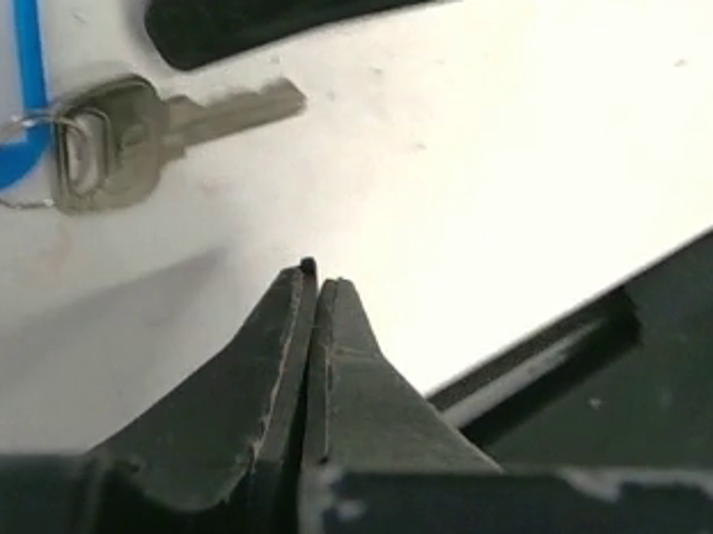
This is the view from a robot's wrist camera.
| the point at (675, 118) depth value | 0.26 meters. |
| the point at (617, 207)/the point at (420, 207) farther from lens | The point at (617, 207). |
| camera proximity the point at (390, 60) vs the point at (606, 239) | The point at (390, 60). |
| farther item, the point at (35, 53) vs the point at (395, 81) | The point at (395, 81). |
